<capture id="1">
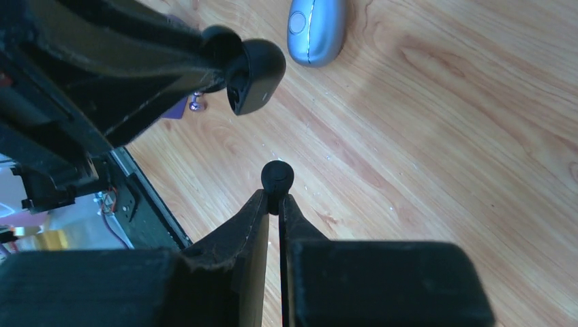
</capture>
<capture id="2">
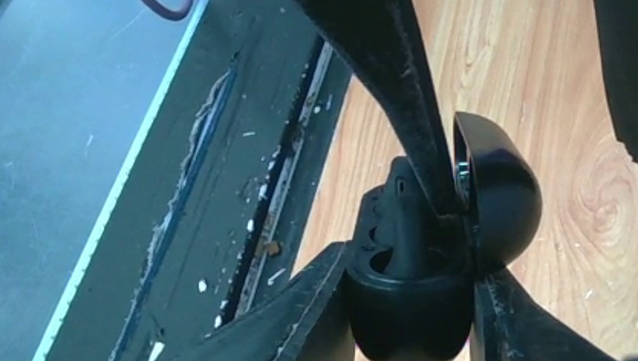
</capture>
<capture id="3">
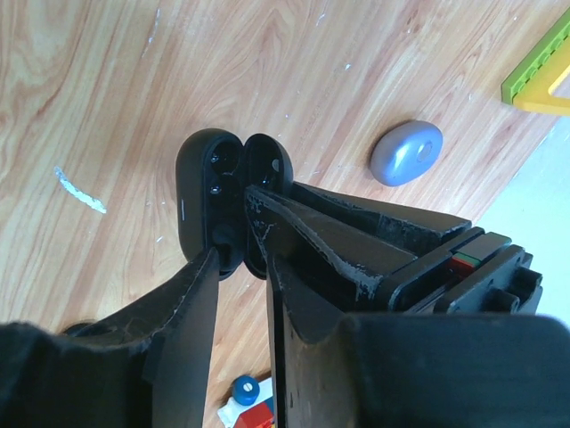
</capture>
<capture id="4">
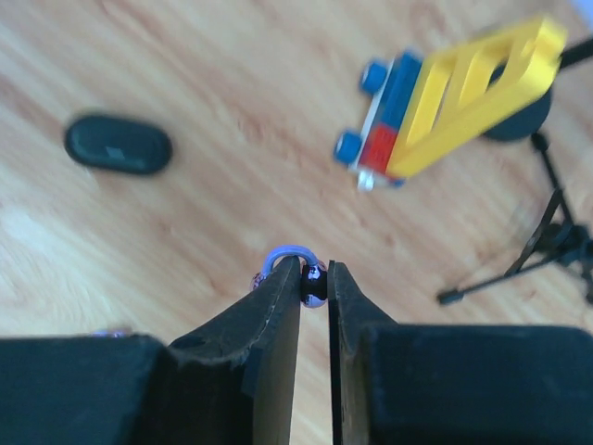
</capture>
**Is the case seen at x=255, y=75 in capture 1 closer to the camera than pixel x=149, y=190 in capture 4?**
Yes.

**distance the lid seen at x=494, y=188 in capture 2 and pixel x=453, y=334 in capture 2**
27 millimeters.

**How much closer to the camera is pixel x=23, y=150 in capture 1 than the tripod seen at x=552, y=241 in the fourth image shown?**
223 millimeters.

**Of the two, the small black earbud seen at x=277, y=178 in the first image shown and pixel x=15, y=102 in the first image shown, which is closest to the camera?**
Pixel x=15, y=102 in the first image shown.

